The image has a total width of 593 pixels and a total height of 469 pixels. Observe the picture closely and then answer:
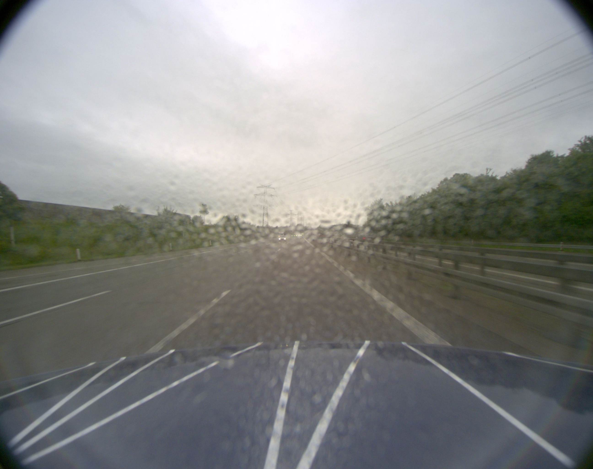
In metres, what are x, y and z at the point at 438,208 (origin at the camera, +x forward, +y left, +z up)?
(50.16, -33.99, 6.94)

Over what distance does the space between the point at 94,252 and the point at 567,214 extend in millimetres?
53663

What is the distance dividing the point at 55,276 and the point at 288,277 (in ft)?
38.5

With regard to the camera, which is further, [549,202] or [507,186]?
[507,186]

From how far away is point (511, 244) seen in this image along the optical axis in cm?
2815

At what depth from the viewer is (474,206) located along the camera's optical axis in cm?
3817

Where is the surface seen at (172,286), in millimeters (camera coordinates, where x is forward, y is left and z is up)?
(7230, 4339, -1735)

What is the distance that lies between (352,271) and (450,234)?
149ft

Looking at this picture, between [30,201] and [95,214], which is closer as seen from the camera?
[30,201]

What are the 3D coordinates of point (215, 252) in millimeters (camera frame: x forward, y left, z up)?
(22395, 8858, -1650)

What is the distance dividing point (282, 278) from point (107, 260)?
61.8 feet

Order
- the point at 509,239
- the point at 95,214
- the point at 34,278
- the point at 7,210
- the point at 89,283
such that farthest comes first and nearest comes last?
the point at 509,239 → the point at 95,214 → the point at 7,210 → the point at 34,278 → the point at 89,283

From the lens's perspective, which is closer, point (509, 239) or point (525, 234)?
point (525, 234)

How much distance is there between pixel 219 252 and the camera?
22450 mm

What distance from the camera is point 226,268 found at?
10.8 m

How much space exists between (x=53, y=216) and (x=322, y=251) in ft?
94.7

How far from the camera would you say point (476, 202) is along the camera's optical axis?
37.8 meters

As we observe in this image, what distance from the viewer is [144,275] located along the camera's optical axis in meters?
9.56

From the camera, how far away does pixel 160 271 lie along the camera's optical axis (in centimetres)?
1050

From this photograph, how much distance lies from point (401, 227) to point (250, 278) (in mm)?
59242

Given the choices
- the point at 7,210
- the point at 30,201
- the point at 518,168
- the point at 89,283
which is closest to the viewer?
the point at 89,283

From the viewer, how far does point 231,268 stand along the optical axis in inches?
435

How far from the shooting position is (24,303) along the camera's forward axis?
579cm
